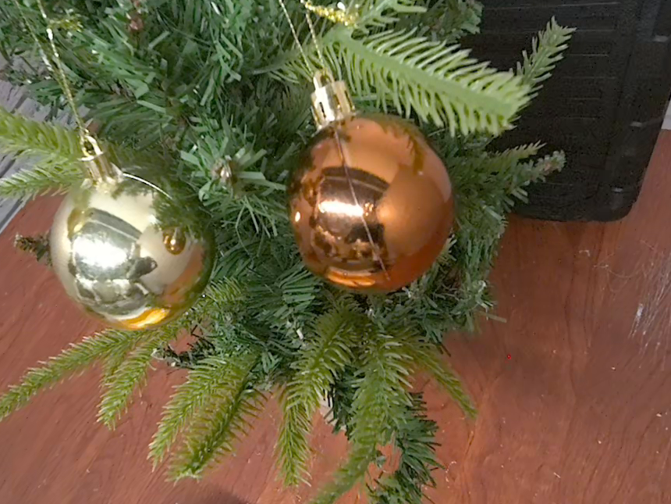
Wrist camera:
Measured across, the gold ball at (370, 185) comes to 44 mm.
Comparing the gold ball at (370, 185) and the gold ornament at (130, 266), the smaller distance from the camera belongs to the gold ball.
